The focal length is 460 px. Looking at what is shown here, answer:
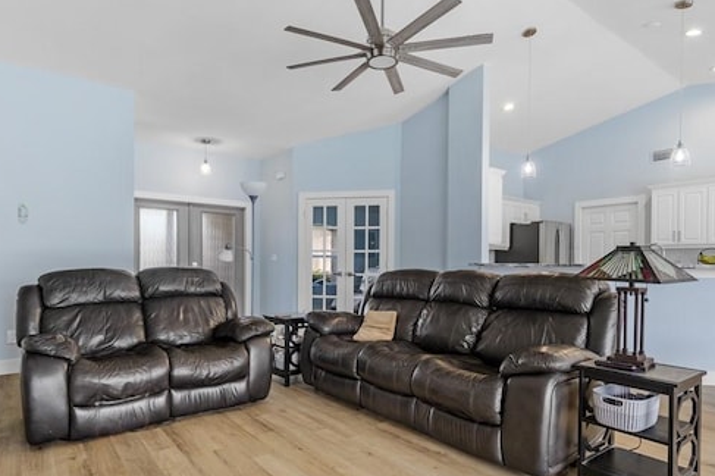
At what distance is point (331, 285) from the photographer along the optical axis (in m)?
6.67

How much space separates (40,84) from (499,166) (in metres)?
6.64

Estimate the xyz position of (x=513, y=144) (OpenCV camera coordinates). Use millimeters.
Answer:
(2538, -1522, 7990)

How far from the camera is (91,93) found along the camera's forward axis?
4.59 m

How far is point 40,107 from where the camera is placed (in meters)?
4.29

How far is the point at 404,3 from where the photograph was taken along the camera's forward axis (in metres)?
3.94

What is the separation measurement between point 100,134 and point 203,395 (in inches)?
122

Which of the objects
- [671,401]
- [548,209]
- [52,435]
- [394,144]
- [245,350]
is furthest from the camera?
[548,209]

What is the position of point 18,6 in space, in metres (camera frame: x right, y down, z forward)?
(-2.53, -1.72, 3.36)

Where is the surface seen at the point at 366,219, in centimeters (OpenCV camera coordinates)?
(10, -25, 657)

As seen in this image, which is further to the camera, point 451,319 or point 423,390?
point 451,319

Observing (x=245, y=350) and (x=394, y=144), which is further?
(x=394, y=144)

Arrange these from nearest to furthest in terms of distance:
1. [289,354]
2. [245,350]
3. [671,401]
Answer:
[671,401] → [245,350] → [289,354]

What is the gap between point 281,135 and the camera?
641 cm

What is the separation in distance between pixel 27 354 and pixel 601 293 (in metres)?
3.41

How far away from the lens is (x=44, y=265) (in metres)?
4.26

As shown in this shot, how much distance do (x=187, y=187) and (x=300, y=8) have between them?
3.84 meters

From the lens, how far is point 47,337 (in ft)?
8.53

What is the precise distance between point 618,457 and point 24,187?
5065mm

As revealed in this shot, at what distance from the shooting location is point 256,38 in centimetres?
410

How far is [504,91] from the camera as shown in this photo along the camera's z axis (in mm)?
6017

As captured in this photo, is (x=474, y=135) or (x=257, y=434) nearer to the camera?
(x=257, y=434)

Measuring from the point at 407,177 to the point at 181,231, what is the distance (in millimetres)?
3404
